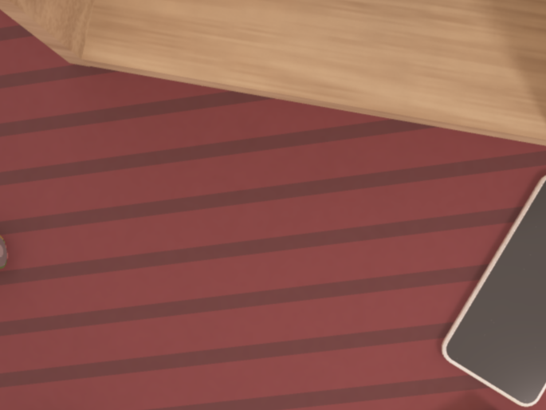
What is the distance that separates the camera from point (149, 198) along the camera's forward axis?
479mm

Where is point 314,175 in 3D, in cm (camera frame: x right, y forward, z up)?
(3.0, 46.8, 2.1)

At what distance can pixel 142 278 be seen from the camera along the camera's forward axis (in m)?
0.473

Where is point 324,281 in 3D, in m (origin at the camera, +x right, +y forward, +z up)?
(0.037, 0.459, -0.054)

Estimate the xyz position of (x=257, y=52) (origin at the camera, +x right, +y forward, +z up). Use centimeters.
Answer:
(-1.1, 46.5, 10.8)

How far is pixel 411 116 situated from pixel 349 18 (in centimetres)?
8.2

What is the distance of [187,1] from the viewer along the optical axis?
474 millimetres

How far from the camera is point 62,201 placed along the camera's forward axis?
485 mm

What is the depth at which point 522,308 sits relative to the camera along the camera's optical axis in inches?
17.16

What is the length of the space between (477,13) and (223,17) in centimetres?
17.8

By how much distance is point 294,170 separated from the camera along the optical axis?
0.470 meters

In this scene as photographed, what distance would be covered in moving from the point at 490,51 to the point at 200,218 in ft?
0.770

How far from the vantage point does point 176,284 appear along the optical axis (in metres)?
0.470

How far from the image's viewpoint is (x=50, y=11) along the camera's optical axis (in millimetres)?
423

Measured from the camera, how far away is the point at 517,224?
0.442 metres

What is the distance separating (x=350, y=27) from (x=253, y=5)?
2.81 inches
